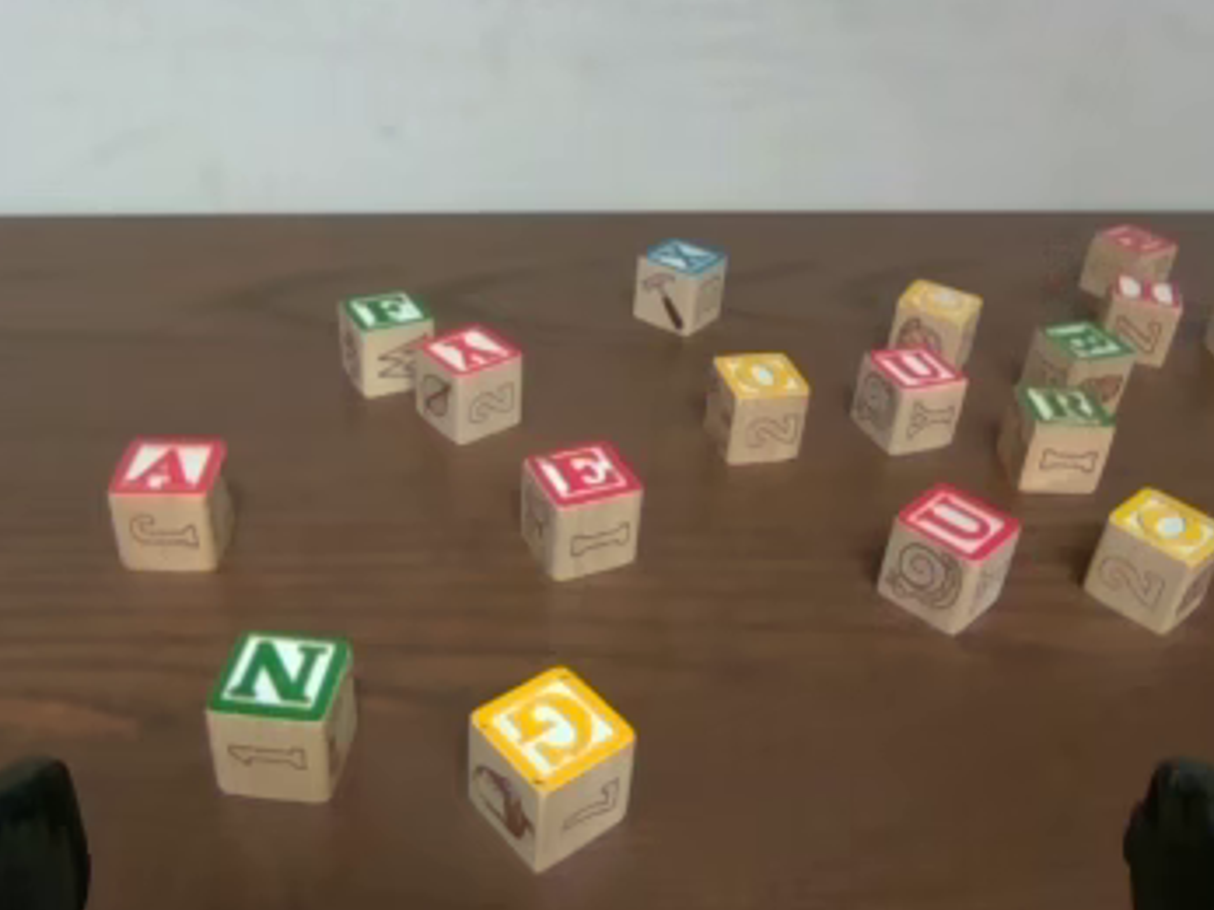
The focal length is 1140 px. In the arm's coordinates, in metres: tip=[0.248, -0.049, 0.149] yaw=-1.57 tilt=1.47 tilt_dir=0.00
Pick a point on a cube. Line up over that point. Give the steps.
Cube: at (547, 736)
Going straight down, the gripper lands: below the image
Error right in the image: about -0.002 m
Error up in the image: about 0.127 m
Image right, in the arm's axes = (cos(yaw), sin(yaw)) = (cos(-1.57), sin(-1.57)) = (0.001, -1.000)
Image up, in the arm's axes = (-sin(yaw), cos(yaw)) = (1.000, 0.001)
Move = error right * image right + error up * image up = -0.002 * (0.001, -1.000) + 0.127 * (1.000, 0.001) = (0.127, 0.002) m
Goal = tip + move = (0.248, -0.049) + (0.127, 0.002) = (0.375, -0.047) m
Distance to move = sqrt(0.127^2 + 0.002^2) = 0.127 m
Lined up before the move (within 0.02 m)? 0.127 >= 0.02, so no
